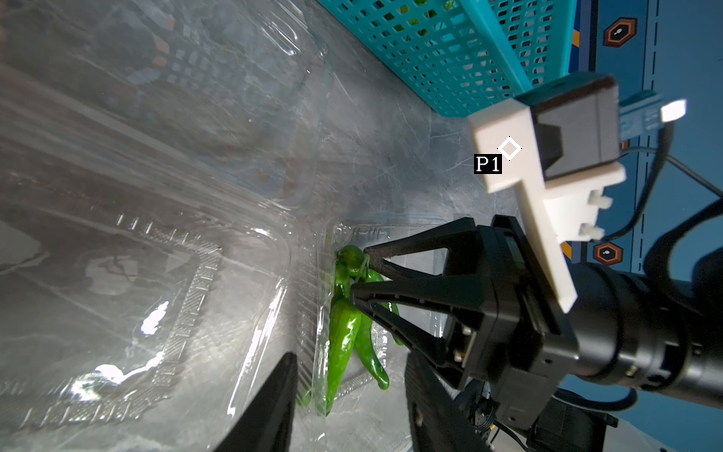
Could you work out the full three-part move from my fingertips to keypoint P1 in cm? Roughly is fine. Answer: 6 right, 7 up, 4 forward
